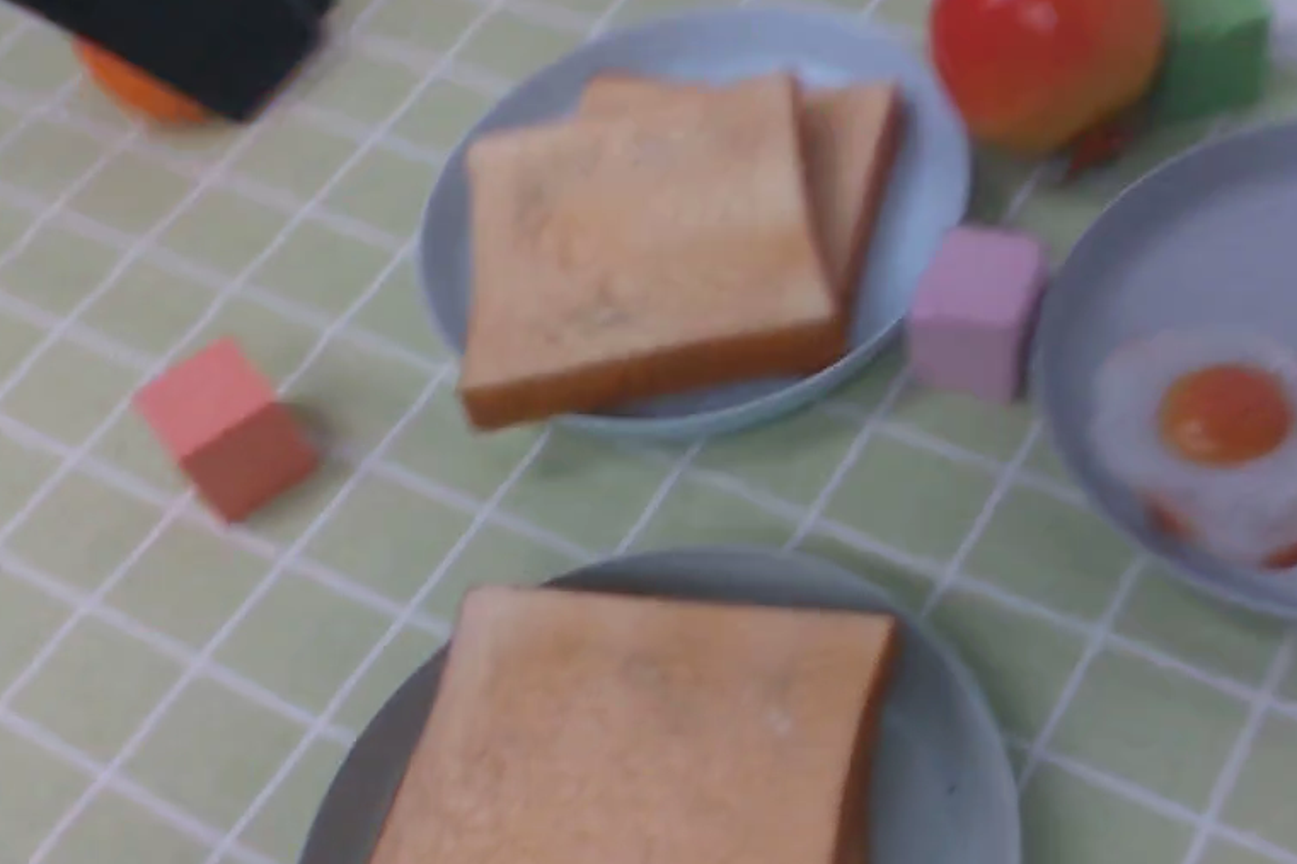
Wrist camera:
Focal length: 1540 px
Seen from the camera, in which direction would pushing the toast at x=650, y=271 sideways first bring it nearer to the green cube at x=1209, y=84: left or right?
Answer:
Right
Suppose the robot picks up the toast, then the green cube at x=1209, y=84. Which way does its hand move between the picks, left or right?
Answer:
Right
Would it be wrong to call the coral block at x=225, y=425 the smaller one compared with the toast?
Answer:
No
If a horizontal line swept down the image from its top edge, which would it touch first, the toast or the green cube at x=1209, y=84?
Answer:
The green cube
